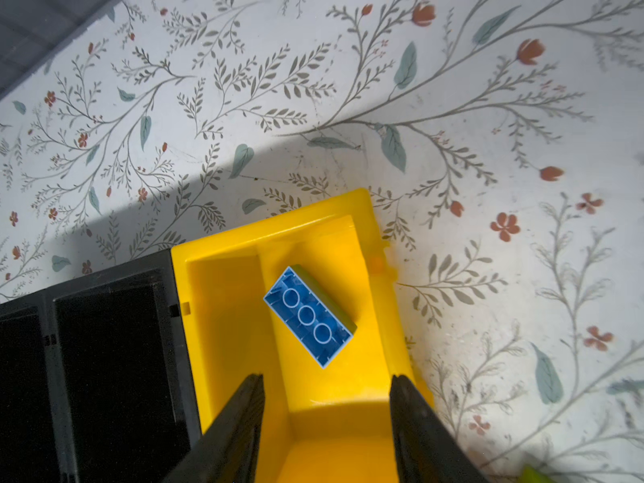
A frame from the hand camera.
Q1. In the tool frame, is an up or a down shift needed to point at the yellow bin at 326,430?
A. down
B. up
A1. A

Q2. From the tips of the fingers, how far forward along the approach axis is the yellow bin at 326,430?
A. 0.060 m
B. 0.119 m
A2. A

